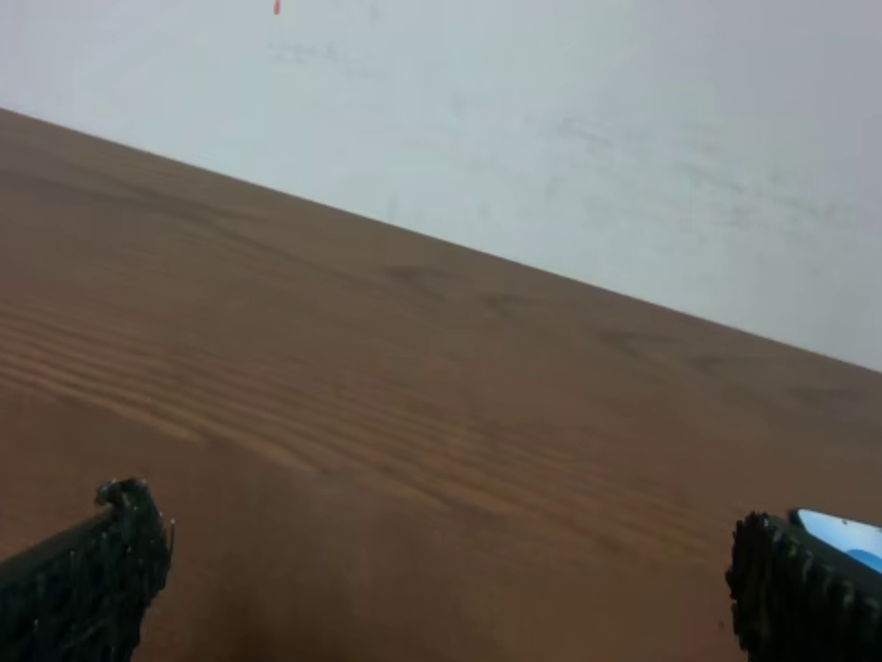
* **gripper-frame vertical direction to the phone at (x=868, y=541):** down
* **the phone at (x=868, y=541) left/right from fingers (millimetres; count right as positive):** 272
